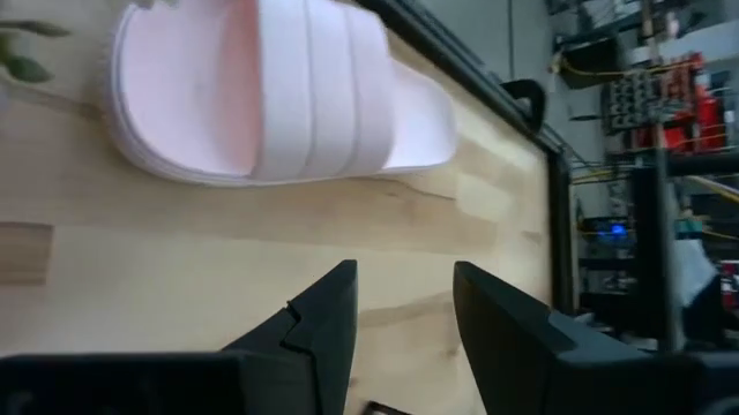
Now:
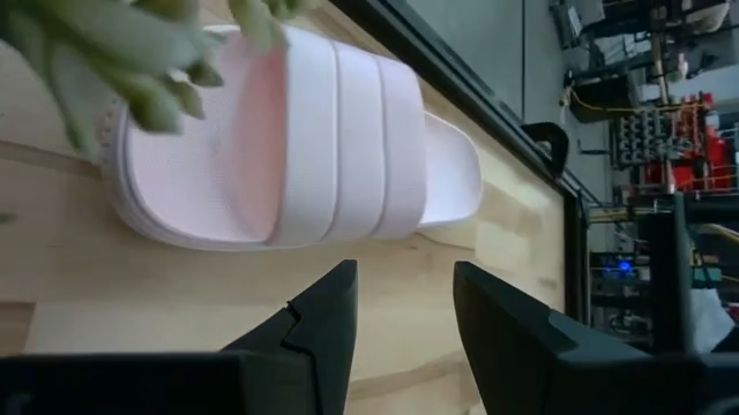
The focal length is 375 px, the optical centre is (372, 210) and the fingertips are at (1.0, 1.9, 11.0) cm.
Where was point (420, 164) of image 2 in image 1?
[387, 107]
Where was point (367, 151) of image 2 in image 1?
[337, 93]
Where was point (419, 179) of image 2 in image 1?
[387, 121]
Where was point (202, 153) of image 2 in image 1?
[188, 93]
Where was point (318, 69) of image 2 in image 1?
[288, 14]
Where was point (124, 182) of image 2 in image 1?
[121, 116]
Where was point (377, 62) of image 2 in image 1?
[343, 9]
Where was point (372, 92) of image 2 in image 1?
[339, 36]
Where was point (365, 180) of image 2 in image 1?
[336, 121]
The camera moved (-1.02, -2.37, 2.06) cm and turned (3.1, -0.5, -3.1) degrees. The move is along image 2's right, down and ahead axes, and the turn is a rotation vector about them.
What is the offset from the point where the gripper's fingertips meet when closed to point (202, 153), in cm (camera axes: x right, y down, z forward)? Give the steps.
Same point in image 1: (188, 93)
Lens distortion: small
With the camera's turn undone = (188, 93) rotated by (-3.1, 0.5, 3.1) degrees = (201, 106)
Disparity in y = 106 - 153 = -47 px
Pixels from centre = 106 - 210 = -104 px
Depth = (focal length × move down - pixels from centre × move ahead) / disparity = (375 × (-2.37) - (-104) × 2.06) / (-47) = (-888.75 - (-214.24)) / (-47) = -674.51 / (-47) = 14.4 cm
Right of the camera = (x - centre x) × depth / focal length = (202 - 372) × 14.4 / 375 = -6.5 cm
Down from the camera = (y - centre y) × depth / focal length = (153 - 210) × 14.4 / 375 = -2.2 cm
From the fingertips = (right, down, depth) - fingertips = (-6.5, -2.2, 14.4) - (1.0, 1.9, 11.0) = (-7.5, -4.1, 3.4) cm
Between the fingers? no
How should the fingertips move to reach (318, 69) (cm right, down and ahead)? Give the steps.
Same point in image 1: (288, 14)
Lens distortion: small
With the camera's turn undone = (288, 14) rotated by (-3.1, 0.5, 3.1) degrees = (303, 35)
Disparity in y = 35 - 69 = -34 px
Pixels from centre = 35 - 210 = -175 px
Depth = (focal length × move down - pixels from centre × move ahead) / disparity = (375 × (-2.37) - (-175) × 2.06) / (-34) = (-888.75 - (-360.5)) / (-34) = -528.25 / (-34) = 15.5 cm
Right of the camera = (x - centre x) × depth / focal length = (318 - 372) × 15.5 / 375 = -2.2 cm
Down from the camera = (y - centre y) × depth / focal length = (69 - 210) × 15.5 / 375 = -5.8 cm
From the fingertips = (right, down, depth) - fingertips = (-2.2, -5.8, 15.5) - (1.0, 1.9, 11.0) = (-3.2, -7.7, 4.5) cm
Between the fingers? no
